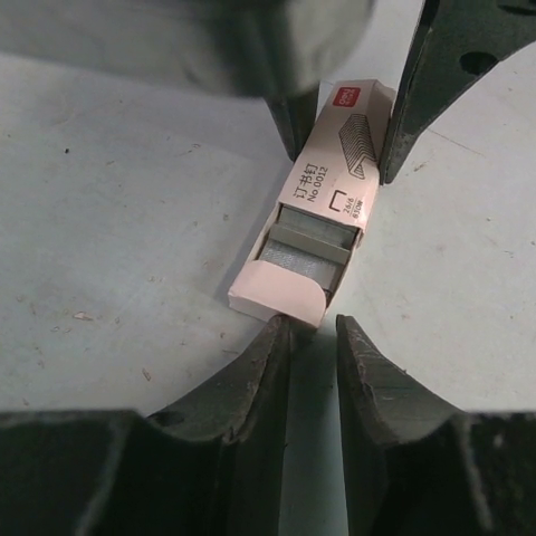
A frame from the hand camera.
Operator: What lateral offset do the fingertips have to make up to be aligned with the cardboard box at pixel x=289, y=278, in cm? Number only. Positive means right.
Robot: -0.7
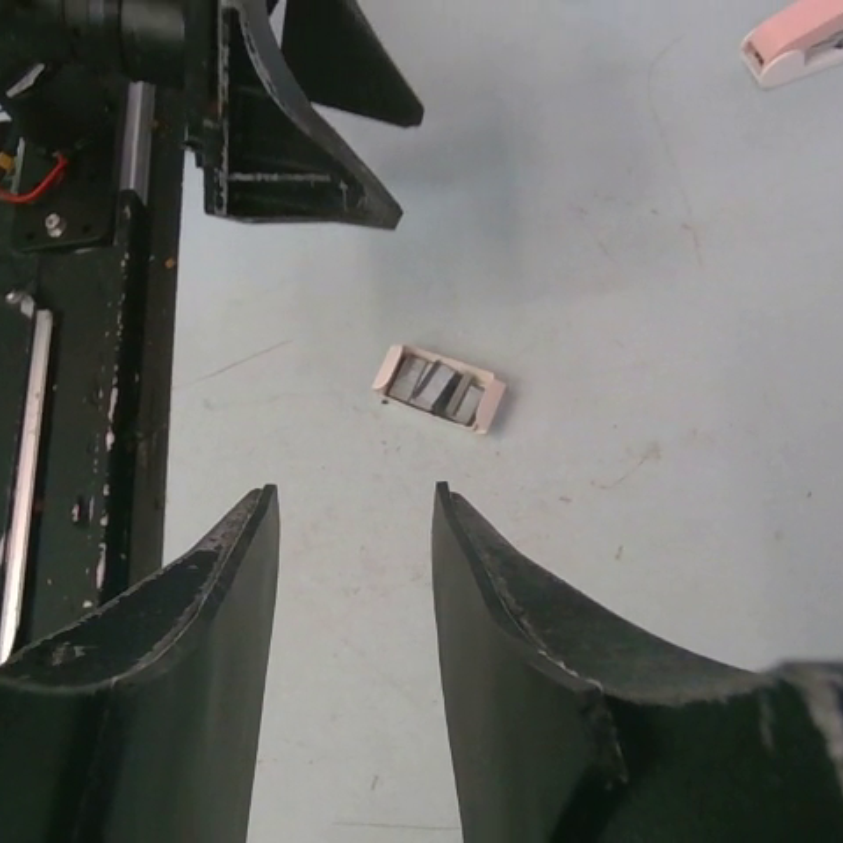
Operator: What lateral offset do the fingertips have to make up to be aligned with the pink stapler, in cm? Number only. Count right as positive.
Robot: +25.1
